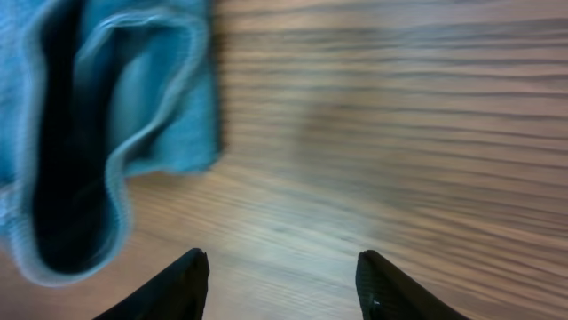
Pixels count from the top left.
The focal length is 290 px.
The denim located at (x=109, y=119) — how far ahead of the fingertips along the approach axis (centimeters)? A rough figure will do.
13 cm from the fingertips.

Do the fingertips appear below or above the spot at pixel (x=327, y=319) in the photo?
The fingertips appear above the spot at pixel (x=327, y=319) in the photo.

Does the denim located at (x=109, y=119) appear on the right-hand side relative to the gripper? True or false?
false

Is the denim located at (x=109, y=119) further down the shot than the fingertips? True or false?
False.

